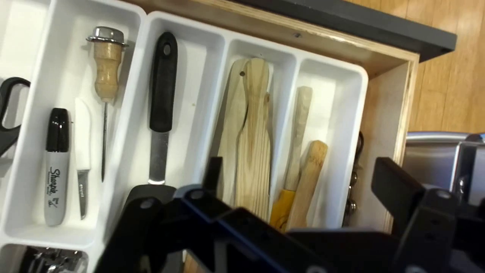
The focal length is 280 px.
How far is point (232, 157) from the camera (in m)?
0.350
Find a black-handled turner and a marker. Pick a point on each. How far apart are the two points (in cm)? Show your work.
Black-handled turner: at (163, 83), depth ≈ 34.6 cm
Marker: at (57, 167), depth ≈ 32.6 cm
Gap across the image ≈ 15.7 cm
Depth gap = 34.6 − 32.6 = 2.0 cm
Straight-line distance = √(gap across the image² + depth gap²) = √(15.7² + 2.0²) = 15.8 cm
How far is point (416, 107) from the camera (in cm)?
122.3
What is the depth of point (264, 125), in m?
0.368
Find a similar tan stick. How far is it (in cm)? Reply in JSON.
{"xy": [307, 178], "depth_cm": 38.1}
